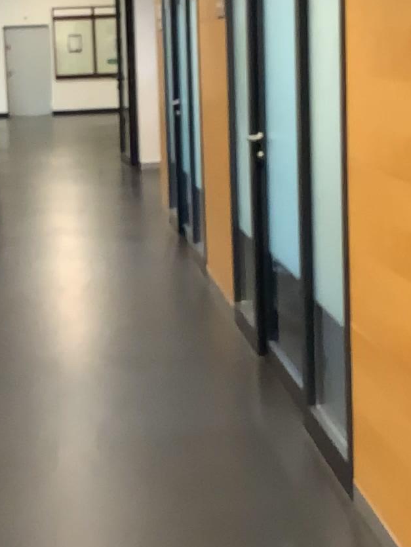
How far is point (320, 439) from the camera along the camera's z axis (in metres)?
3.80

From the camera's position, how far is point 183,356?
4933mm

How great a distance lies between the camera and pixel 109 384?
14.8 ft

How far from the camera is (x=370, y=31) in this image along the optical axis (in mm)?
2855

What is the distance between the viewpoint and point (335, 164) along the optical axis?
336 cm

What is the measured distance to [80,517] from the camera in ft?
10.8

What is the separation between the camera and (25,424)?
4.08 metres

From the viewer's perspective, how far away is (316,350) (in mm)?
4296
